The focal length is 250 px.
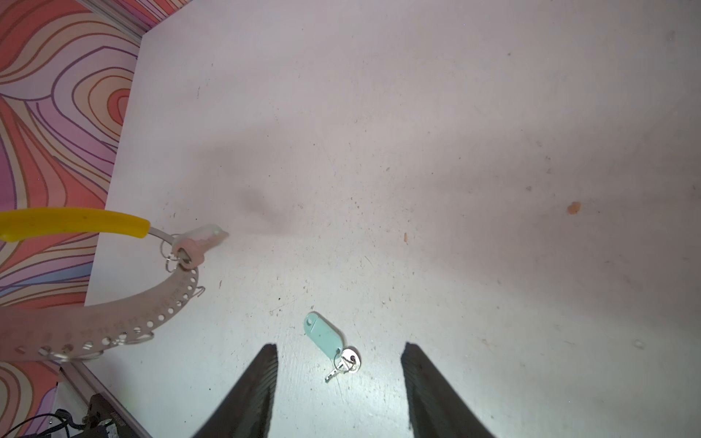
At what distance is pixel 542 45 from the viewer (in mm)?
182

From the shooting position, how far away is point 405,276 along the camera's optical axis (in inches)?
8.07

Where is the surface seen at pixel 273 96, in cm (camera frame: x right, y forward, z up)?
(-8.3, 32.5, 15.1)

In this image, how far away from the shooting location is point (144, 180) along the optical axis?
18.76 inches

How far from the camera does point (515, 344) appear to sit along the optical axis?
6.42 inches

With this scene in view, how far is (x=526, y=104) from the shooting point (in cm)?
18.1

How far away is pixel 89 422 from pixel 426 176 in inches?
24.70

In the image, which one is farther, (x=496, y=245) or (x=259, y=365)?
(x=496, y=245)

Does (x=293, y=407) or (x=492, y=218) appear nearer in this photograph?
(x=492, y=218)

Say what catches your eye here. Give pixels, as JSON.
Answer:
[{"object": "yellow sleeve", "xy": [76, 223]}, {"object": "blurred pale-tagged key", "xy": [199, 240]}]

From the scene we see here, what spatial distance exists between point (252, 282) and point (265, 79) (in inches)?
10.05

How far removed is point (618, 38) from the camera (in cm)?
16.1

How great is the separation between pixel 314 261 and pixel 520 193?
18.2 centimetres

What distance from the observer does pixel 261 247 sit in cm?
29.3

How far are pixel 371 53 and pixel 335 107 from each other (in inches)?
2.44

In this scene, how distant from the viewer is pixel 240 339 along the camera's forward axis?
28.7 centimetres

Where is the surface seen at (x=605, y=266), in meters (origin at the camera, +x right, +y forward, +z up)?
(0.163, 0.148, -0.027)

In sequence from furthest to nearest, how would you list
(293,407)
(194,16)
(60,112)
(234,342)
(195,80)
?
(60,112)
(194,16)
(195,80)
(234,342)
(293,407)
